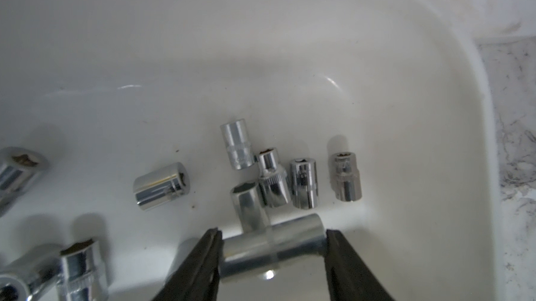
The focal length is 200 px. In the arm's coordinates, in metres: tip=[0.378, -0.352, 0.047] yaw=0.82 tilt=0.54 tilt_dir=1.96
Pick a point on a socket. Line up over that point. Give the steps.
Socket: at (273, 245)
Spot straight below the gripper: (271, 239)
Gap right in the picture ≈ -0.002 m
Gap up in the picture ≈ 0.005 m (measured parallel to the ground, though from here the point appears below the landing spot)
Picture right, in the arm's axes = (cos(yaw), sin(yaw)) = (cos(0.82), sin(0.82)) = (0.682, 0.731)
Picture up, in the arm's axes = (-sin(yaw), cos(yaw)) = (-0.731, 0.682)
Move = gap right × picture right + gap up × picture up = -0.002 × (0.682, 0.731) + 0.005 × (-0.731, 0.682) = (-0.005, 0.002) m
New position = tip + move = (0.378, -0.352) + (-0.005, 0.002) = (0.373, -0.350) m
Length of the move = √((-0.005)² + 0.002²) = 0.005 m
Lined up before the move (within 0.02 m)? 0.005 < 0.02, so yes
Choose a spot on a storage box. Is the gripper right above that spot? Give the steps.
Storage box: at (475, 104)
Spot straight below the gripper: (271, 239)
Gap right in the picture ≈ 0.067 m
Gap up in the picture ≈ 0.057 m
Picture right, in the arm's axes = (cos(yaw), sin(yaw)) = (cos(0.82), sin(0.82)) = (0.682, 0.731)
Picture up, in the arm's axes = (-sin(yaw), cos(yaw)) = (-0.731, 0.682)
Move = gap right × picture right + gap up × picture up = 0.067 × (0.682, 0.731) + 0.057 × (-0.731, 0.682) = (0.004, 0.088) m
New position = tip + move = (0.378, -0.352) + (0.004, 0.088) = (0.382, -0.264) m
Length of the move = √(0.004² + 0.088²) = 0.088 m
Lined up (within 0.02 m)? 0.088 ≥ 0.02, so no
